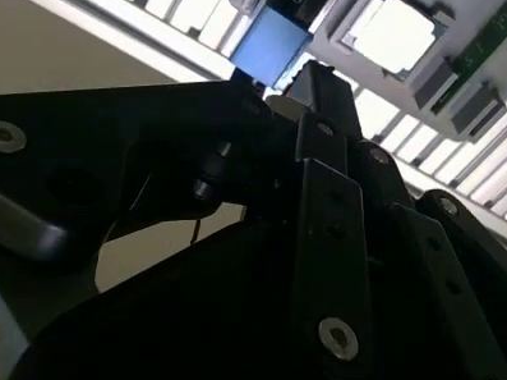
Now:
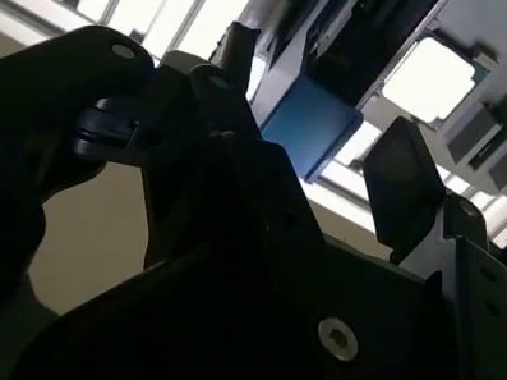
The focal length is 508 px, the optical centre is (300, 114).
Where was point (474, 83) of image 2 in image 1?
[434, 38]
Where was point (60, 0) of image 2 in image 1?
out of view
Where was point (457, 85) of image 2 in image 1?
[420, 39]
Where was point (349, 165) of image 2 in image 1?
hidden
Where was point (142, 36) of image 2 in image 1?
out of view
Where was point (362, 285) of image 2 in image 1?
on the gripper
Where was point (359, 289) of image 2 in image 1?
on the gripper
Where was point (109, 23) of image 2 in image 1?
out of view
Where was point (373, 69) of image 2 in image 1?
out of view
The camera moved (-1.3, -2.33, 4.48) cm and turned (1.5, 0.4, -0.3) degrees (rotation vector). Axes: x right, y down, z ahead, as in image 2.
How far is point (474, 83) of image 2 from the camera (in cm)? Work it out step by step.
Match in image 1: (434, 38)
Lens distortion: small
With the camera's turn undone = (434, 38) rotated by (-1.5, -0.4, 0.3) degrees = (430, 52)
Parallax in x = 430 - 474 = -44 px
Pixels from centre = 430 - 300 = 130 px
Depth = (focal length * move right - pixels from centre * move ahead) / parallax = (508 * (-1.3) - 130 * 4.48) / (-44) = (-660.4 - 582.4) / (-44) = -1242.8 / (-44) = 28.2 cm
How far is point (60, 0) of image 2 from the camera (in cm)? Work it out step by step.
Match in image 1: out of view, so can't triangulate
Depth by eye: about 28.7 cm
